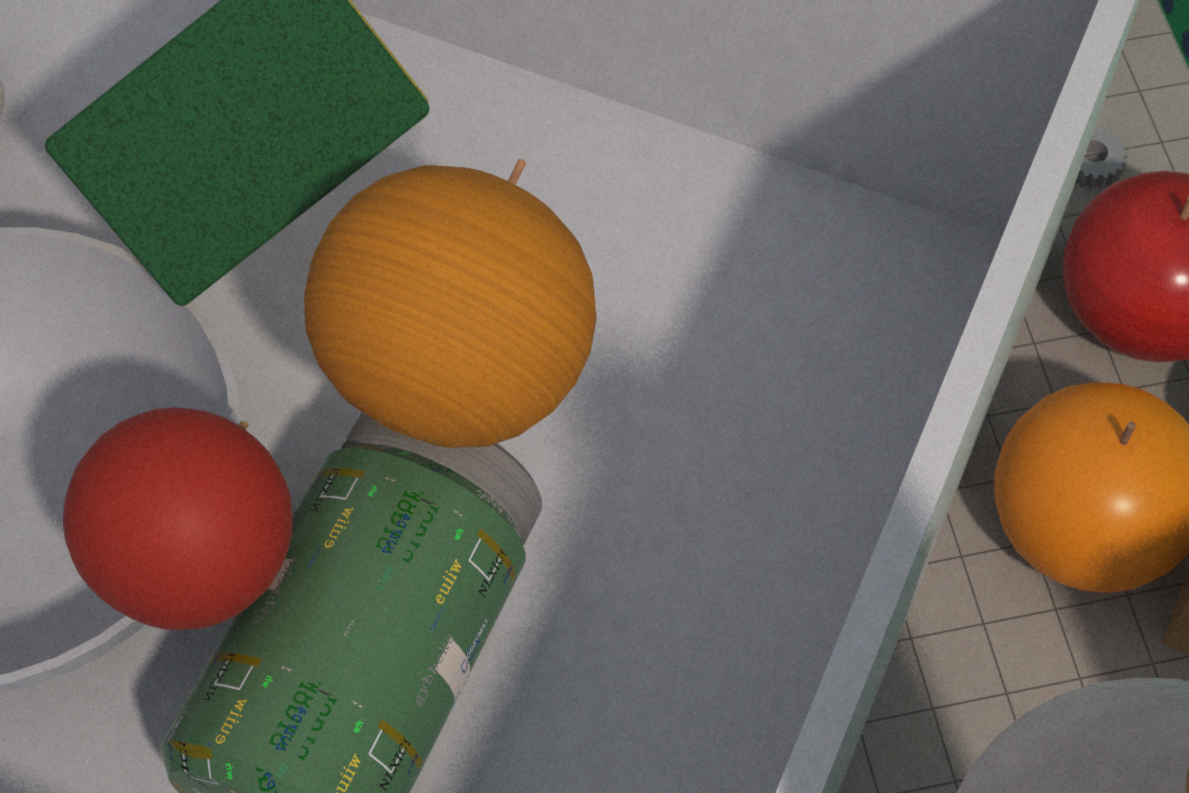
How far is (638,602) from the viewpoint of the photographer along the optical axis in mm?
632

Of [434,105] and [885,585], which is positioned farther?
[434,105]

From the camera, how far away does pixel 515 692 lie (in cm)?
61.7

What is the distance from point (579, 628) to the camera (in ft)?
2.060

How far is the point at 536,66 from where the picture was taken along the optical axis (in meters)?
0.733

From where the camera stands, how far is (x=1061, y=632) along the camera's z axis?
62.9 centimetres

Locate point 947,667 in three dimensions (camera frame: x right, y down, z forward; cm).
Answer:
(11.1, 8.6, 62.4)

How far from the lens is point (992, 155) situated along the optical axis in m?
0.666

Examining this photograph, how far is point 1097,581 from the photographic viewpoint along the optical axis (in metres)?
0.605

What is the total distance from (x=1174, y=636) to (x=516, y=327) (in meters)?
0.242

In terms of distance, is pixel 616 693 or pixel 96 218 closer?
pixel 616 693

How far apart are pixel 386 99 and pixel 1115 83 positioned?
0.295 meters

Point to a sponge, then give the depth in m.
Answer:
[235,133], 0.592 m

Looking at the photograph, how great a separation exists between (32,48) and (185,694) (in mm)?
270

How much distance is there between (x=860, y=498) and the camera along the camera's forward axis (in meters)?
0.650

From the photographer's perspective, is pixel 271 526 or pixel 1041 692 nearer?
pixel 271 526

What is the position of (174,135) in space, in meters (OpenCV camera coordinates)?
(-0.126, -0.078, 0.591)

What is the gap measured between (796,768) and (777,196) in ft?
1.041
